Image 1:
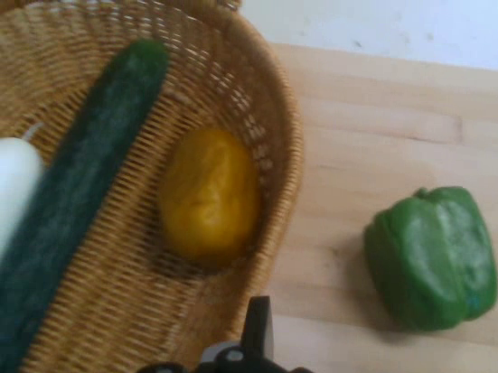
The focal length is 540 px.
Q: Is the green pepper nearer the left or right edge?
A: Right
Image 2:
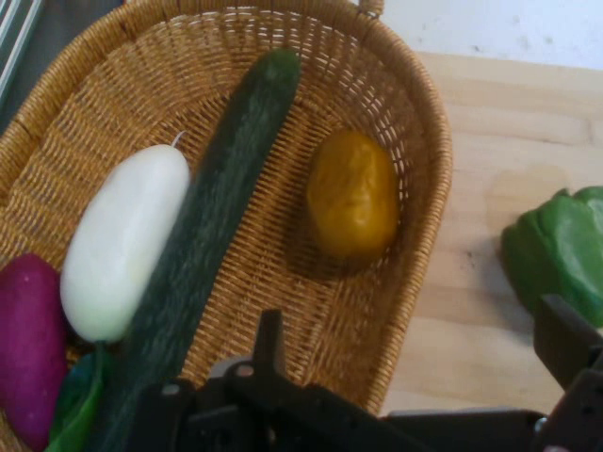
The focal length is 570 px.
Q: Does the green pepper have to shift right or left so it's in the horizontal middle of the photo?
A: Right
